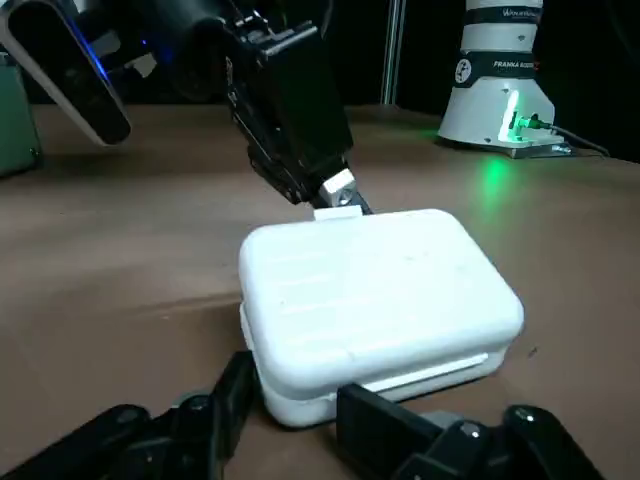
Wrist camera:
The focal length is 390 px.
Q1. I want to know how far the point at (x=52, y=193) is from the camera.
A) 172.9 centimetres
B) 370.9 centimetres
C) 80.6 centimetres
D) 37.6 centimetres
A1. D)

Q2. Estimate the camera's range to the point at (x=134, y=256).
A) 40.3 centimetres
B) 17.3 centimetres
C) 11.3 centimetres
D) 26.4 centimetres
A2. D)

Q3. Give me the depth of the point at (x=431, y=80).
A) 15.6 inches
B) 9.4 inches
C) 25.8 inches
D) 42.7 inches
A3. D)

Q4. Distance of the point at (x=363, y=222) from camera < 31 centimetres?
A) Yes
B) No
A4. A)

